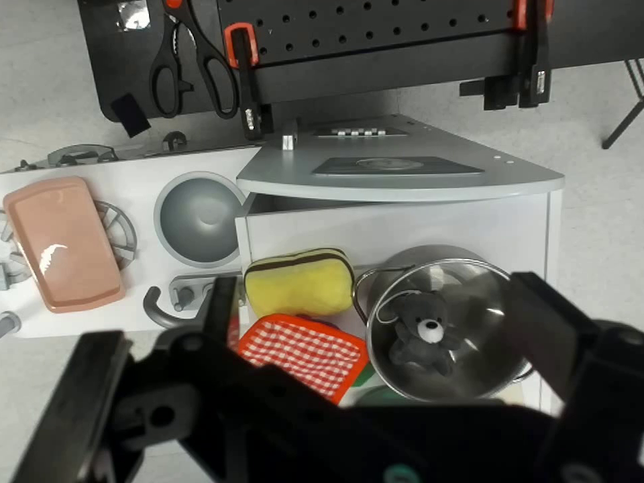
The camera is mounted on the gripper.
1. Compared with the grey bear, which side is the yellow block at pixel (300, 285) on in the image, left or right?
left
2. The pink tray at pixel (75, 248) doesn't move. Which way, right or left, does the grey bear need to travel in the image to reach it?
left
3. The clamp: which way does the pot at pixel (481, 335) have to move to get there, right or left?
left
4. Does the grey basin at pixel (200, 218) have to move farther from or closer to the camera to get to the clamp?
closer
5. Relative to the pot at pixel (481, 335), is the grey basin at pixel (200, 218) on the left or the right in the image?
left
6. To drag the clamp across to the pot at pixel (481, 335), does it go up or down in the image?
down
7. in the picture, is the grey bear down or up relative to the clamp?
down
